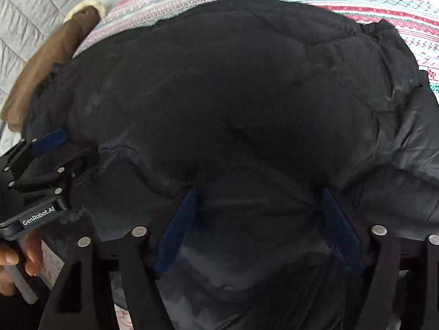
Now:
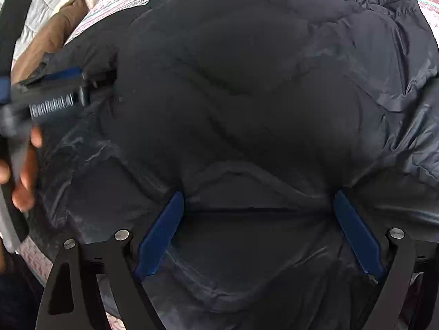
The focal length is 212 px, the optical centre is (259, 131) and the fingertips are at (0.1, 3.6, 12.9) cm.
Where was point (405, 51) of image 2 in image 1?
[389, 65]
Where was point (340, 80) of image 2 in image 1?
[335, 86]
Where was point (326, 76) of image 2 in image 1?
[322, 83]
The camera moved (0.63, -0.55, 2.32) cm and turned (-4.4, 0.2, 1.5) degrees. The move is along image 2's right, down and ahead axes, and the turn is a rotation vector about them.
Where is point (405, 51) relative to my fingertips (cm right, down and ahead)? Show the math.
Match in image 1: (389, 65)
Lens distortion: large, but it mostly cancels out here
Corrected for the turn = (389, 65) rotated by (4.4, -0.2, -1.5) degrees = (390, 43)
Disparity in x = 390 - 405 = -15 px
Pixels from centre = 390 - 259 = 131 px
Depth = (focal length * move right - pixels from centre * move ahead) / disparity = (212 * 0.63 - 131 * 2.32) / (-15) = (133.56 - 303.92) / (-15) = -170.36 / (-15) = 11.4 cm
Right of the camera: about 10.2 cm
Down from the camera: about -5.6 cm
Offset = (right, down, depth) - fingertips = (10.2, -5.6, 11.4) - (0.1, 3.6, 12.9) = (10.1, -9.2, -1.5) cm
Between the fingers? no
